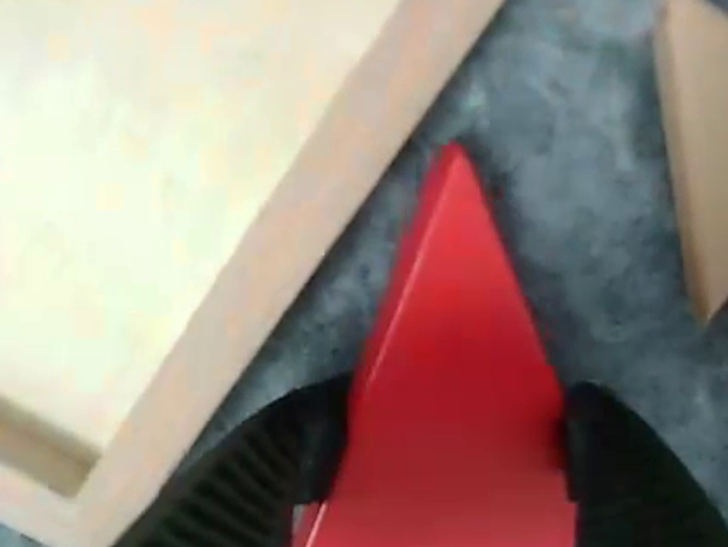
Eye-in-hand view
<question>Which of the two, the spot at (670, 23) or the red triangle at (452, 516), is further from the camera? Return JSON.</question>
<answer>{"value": "red triangle at (452, 516)"}</answer>
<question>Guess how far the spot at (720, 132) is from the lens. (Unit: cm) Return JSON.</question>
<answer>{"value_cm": 9.4}</answer>
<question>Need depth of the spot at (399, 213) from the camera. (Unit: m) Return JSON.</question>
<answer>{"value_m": 0.110}</answer>
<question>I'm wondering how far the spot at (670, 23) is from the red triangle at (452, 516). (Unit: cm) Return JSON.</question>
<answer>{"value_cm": 7.7}</answer>
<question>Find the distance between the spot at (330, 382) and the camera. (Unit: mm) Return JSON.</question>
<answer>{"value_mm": 117}</answer>
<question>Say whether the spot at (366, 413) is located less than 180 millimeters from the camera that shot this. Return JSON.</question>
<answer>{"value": true}</answer>
